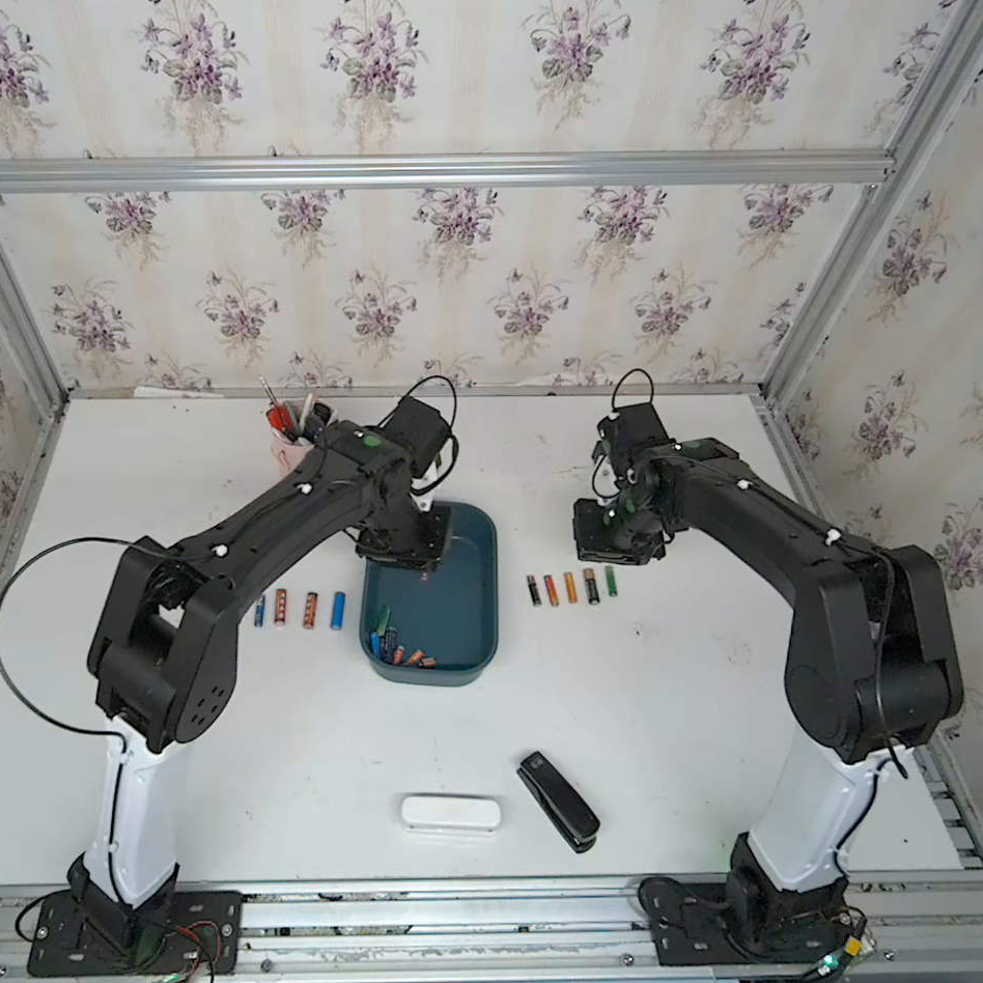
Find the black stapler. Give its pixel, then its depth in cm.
(571, 816), 78.6 cm
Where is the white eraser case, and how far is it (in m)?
(414, 811), 0.798 m
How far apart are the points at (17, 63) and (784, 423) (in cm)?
121.4
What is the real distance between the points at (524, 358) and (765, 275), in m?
0.371
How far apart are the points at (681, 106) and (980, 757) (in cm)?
84.9
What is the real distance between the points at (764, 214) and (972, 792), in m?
0.764
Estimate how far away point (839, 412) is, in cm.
113.4
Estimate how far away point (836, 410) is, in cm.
113.9
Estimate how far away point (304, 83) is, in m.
0.911
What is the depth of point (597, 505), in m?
0.874
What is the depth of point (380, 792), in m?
0.838
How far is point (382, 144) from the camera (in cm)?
97.1
